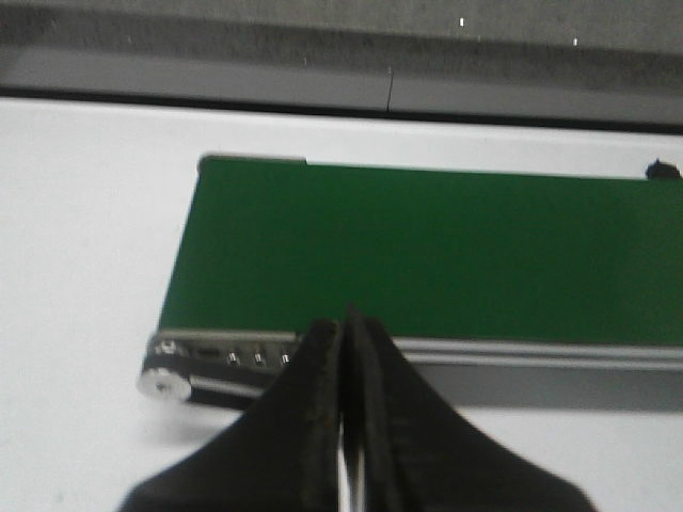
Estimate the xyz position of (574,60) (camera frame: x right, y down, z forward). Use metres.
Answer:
(0.228, -0.170, 0.519)

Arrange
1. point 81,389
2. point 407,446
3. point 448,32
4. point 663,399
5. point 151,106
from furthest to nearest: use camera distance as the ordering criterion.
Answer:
1. point 151,106
2. point 448,32
3. point 663,399
4. point 81,389
5. point 407,446

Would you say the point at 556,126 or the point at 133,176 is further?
the point at 556,126

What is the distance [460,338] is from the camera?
0.972ft

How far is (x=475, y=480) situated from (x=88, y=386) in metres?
0.330

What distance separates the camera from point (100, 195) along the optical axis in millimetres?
456

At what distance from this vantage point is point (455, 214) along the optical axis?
369mm

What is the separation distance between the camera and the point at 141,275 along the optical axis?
39.7cm

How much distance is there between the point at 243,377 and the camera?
0.281 metres

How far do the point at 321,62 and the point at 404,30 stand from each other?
0.282 feet

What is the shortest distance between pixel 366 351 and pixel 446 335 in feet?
0.671

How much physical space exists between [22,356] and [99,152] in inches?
8.73

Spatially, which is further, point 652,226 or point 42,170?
point 42,170

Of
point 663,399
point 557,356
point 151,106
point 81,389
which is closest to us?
point 557,356

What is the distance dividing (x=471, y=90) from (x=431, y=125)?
5.4 centimetres

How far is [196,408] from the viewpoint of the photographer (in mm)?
328

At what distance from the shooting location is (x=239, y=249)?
33.3 cm

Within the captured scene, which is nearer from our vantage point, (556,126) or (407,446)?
(407,446)

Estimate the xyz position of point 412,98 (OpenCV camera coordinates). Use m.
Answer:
(0.074, -0.142, 0.556)

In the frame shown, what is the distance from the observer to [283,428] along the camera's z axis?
2.90 inches

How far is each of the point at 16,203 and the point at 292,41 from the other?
0.283 meters

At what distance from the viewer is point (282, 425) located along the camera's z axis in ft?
0.245

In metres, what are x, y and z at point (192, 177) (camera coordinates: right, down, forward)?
(-0.138, -0.051, 0.483)
